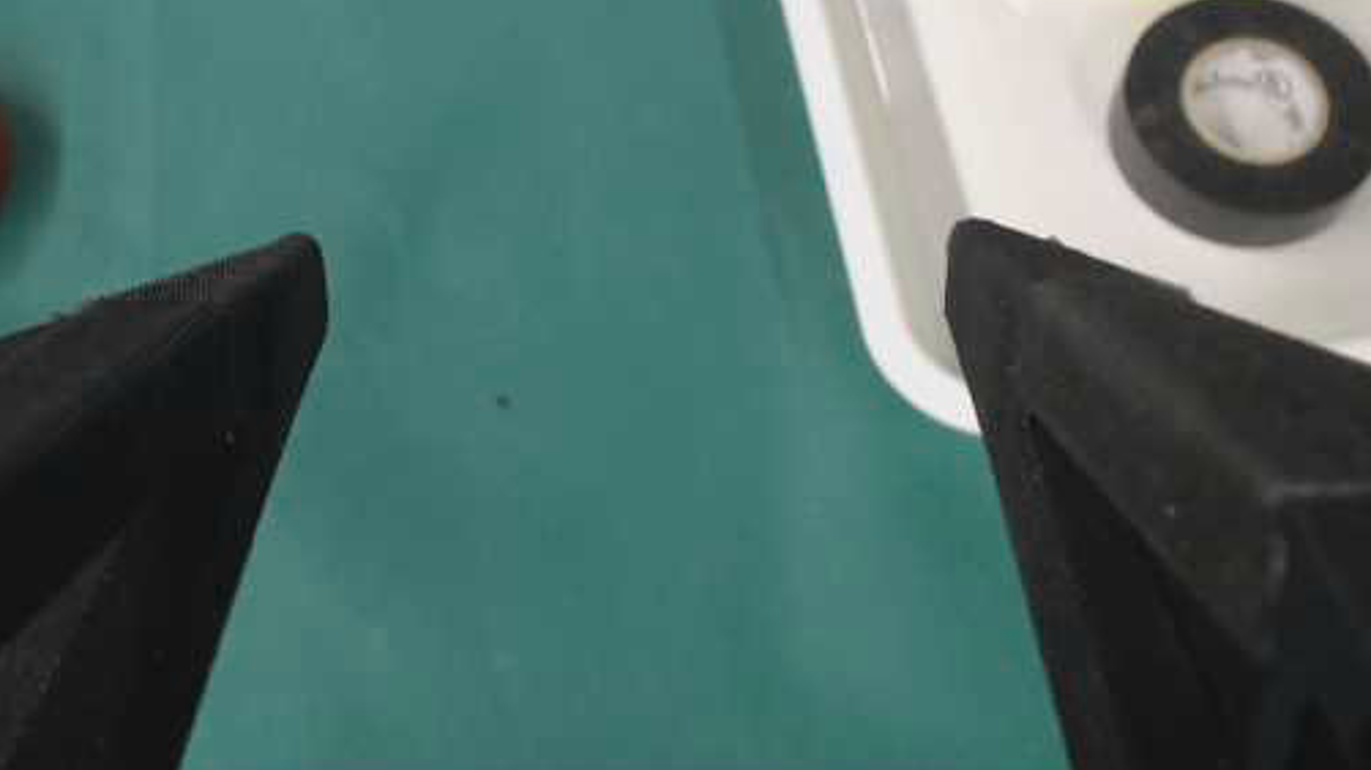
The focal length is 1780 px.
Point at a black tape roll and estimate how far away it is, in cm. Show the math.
Position in the image: (1246, 116)
Opposite edges: (1131, 63), (1363, 179)
Size in the image = sqrt((1363 - 1131)**2 + (179 - 63)**2) = 259 px
True size ~ 6.2 cm
Depth = focal length * true size / size in the image = 1780 * 6.2 / 259 = 42.6 cm
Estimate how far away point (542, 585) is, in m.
0.41
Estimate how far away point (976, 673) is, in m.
0.40
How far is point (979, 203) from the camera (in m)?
0.45
